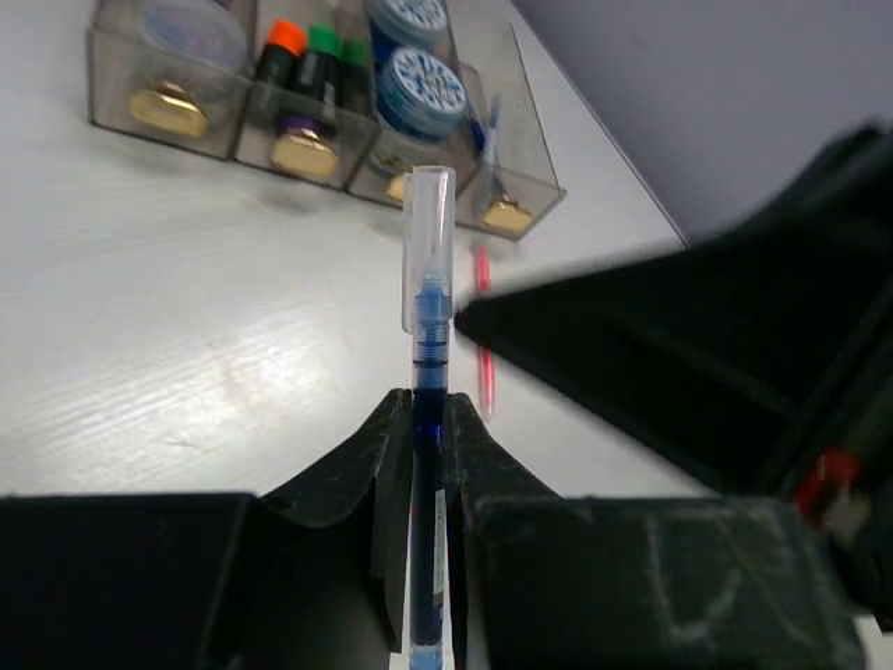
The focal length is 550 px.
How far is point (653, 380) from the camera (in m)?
0.126
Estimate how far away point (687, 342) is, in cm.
12.3
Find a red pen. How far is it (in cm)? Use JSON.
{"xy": [482, 258], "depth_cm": 43.8}
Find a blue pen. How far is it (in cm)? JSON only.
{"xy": [429, 203], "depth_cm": 14.8}
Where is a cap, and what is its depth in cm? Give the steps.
Pixel: (286, 35)
Edges: (271, 29), (305, 44)
Span in pixels = √((305 − 271)² + (44 − 29)²) = 37 px
Physical span ≈ 2.7 cm
Distance from the camera = focal length × physical span ÷ span in pixels = 550 × 2.7 ÷ 37 = 40.1 cm
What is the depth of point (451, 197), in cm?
15.1
